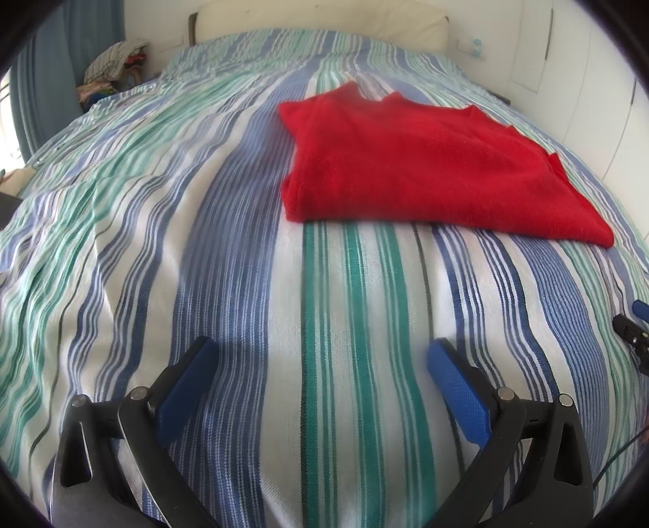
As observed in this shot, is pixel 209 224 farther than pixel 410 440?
Yes

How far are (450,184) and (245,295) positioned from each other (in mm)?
132

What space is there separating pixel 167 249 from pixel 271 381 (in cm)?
8.4

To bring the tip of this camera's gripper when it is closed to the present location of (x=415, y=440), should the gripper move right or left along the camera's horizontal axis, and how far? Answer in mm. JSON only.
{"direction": "right", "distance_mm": 35}

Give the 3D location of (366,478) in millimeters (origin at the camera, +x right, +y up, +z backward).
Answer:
(16, -71, -62)

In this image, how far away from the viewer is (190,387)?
7.1cm

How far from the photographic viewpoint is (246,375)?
8.5 cm

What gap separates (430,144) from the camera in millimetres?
152

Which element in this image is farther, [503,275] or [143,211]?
[143,211]

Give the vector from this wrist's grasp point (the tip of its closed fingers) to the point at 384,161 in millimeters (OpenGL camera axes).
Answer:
(40, 101, -9)

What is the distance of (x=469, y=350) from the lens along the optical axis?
3.56 inches

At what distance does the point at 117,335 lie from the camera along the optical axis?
80 millimetres

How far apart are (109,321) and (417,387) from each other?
0.14 m

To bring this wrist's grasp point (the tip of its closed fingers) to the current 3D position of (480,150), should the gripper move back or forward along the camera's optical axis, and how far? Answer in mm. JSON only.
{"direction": "forward", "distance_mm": 24}

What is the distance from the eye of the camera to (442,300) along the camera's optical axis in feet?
0.34

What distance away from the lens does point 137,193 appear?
0.14 meters

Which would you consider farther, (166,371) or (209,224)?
(209,224)

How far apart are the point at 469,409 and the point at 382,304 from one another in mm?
55

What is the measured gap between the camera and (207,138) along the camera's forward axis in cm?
19.4

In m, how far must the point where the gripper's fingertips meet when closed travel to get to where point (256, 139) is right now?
0.17

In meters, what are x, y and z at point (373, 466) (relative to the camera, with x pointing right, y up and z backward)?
(0.019, -0.068, -0.065)

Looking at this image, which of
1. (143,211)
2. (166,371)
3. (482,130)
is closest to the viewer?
(166,371)

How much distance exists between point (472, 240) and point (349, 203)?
0.07 metres

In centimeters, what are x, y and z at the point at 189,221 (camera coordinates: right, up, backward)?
(-7.2, 2.6, -12.4)

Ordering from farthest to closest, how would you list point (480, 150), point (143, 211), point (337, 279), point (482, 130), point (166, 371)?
point (482, 130), point (480, 150), point (143, 211), point (337, 279), point (166, 371)

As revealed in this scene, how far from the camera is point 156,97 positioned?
0.41 m

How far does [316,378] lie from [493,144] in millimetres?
276
